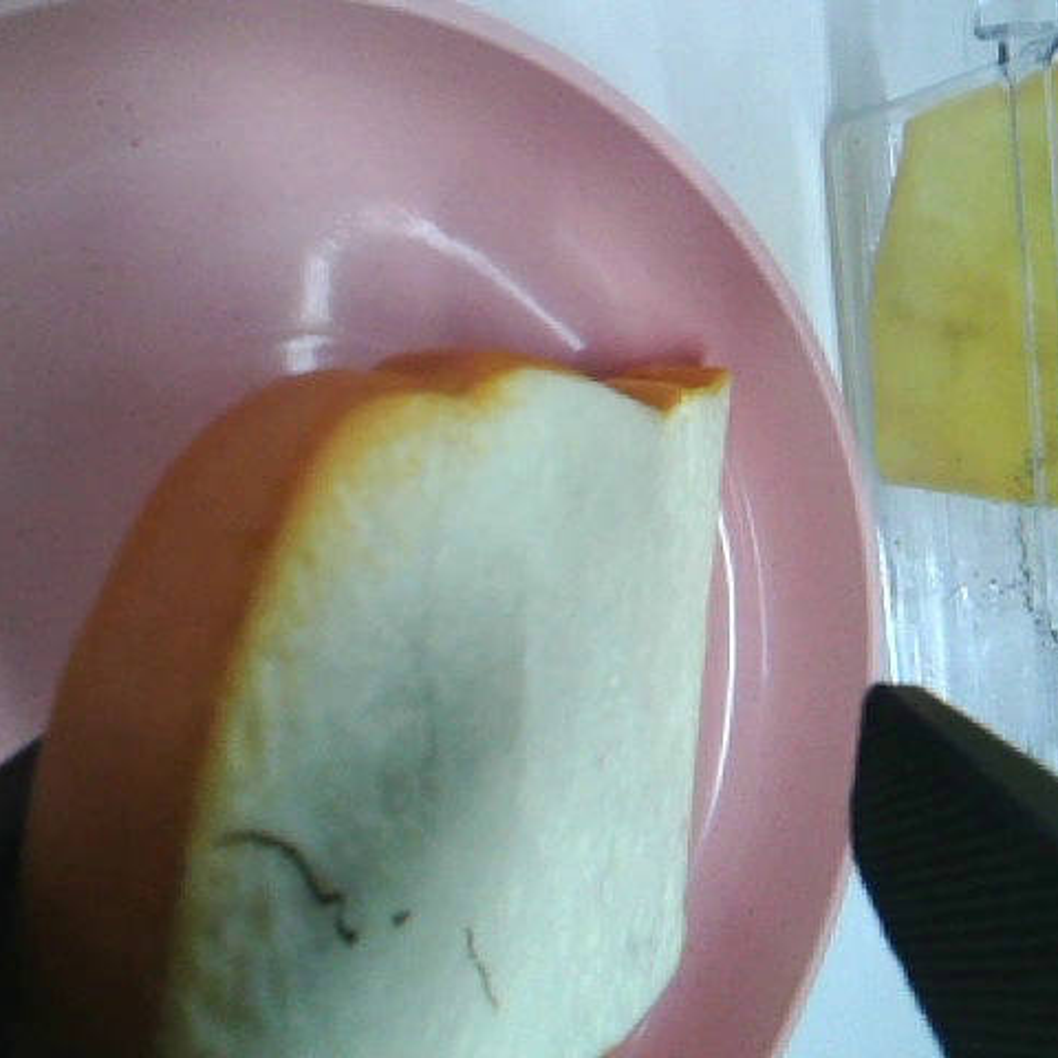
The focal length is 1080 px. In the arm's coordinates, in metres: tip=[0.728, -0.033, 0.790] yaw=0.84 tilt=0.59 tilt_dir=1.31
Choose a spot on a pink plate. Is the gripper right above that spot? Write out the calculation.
Pink plate: at (91, 219)
Spot straight below the gripper: (311, 647)
Offset right in the picture ~ -0.031 m
Offset up in the picture ~ 0.062 m
Picture right, in the arm's axes = (cos(yaw), sin(yaw)) = (cos(0.84), sin(0.84)) = (0.667, 0.745)
Picture up, in the arm's axes = (-sin(yaw), cos(yaw)) = (-0.745, 0.667)
Move = offset right * picture right + offset up * picture up = -0.031 * (0.667, 0.745) + 0.062 * (-0.745, 0.667) = (-0.067, 0.018) m
Target = tip + move = (0.728, -0.033) + (-0.067, 0.018) = (0.661, -0.015) m
Length of the move = sqrt((-0.067)**2 + 0.018**2) = 0.069 m
Lined up (within 0.02 m)? 0.069 >= 0.02, so no
